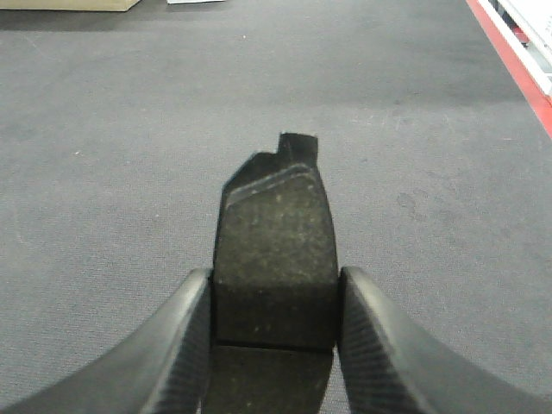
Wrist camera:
What's the distance to the surface at <15, 261> from the camera position? I need it in inches. Roughly is fine.
Answer: Approximately 17in.
What's the straight distance from the belt near <415, 129> over to the surface at <166, 52>? I need it in inches. Roughly is fine.
Answer: 19in or so.
Tell me the distance between the surface at <246, 310> and the surface at <290, 17>. I need it in inches. Roughly is fine.
Answer: Straight line: 35in.
Say the depth of the belt near <415, 129>. I need it in inches. Roughly is fine.
Answer: Looks like 22in.
